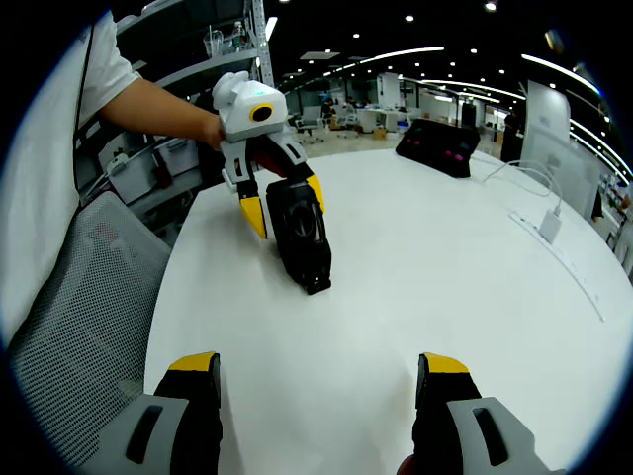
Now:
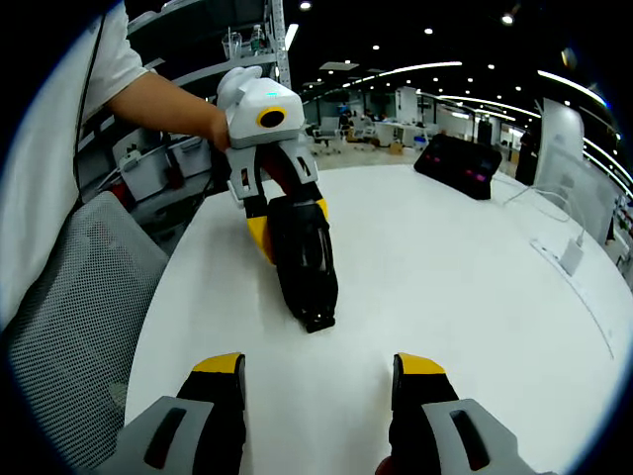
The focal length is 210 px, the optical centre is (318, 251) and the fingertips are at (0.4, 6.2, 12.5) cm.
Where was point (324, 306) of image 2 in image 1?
[320, 270]
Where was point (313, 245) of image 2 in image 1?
[308, 220]
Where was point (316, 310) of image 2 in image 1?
[314, 274]
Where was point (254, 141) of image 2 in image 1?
[246, 134]
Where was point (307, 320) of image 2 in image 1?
[306, 283]
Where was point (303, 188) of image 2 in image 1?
[295, 171]
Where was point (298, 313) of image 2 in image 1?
[298, 278]
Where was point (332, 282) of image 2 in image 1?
[326, 249]
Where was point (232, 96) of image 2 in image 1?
[226, 98]
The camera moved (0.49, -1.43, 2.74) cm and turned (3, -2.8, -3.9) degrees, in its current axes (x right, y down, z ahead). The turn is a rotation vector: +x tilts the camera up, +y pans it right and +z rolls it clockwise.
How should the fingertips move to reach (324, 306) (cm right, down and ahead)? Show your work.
Same point in image 1: (320, 270)
Lens distortion: too large to triangulate
Depth ≈ 16.1 cm
Right of the camera ≈ 0.4 cm
Down from the camera ≈ 4.4 cm
Offset = (right, down, depth) - fingertips = (0.4, 4.4, 16.1) - (0.4, 6.2, 12.5) = (0.0, -1.8, 3.6) cm
Would closing now pinch that exact spot? no
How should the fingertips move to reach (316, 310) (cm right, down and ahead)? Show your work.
Same point in image 1: (314, 274)
Lens distortion: small
With the camera's turn undone = (314, 274) rotated by (-3, 2.8, 3.9) degrees = (322, 285)
Disparity in y = 285 - 310 = -25 px
Pixels from centre = 285 - 251 = 34 px
Depth = (focal length · move down - pixels from centre · move ahead) / disparity = (210 · (-1.43) - 34 · 2.74) / (-25) = (-300.3 - 93.16) / (-25) = -393.46 / (-25) = 15.7 cm
Right of the camera = (x - centre x) · depth / focal length = (316 - 318) · 15.7 / 210 = -0.1 cm
Down from the camera = (y - centre y) · depth / focal length = (310 - 251) · 15.7 / 210 = 4.4 cm
Offset = (right, down, depth) - fingertips = (-0.1, 4.4, 15.7) - (0.4, 6.2, 12.5) = (-0.5, -1.8, 3.2) cm
Would closing now pinch that exact spot? no
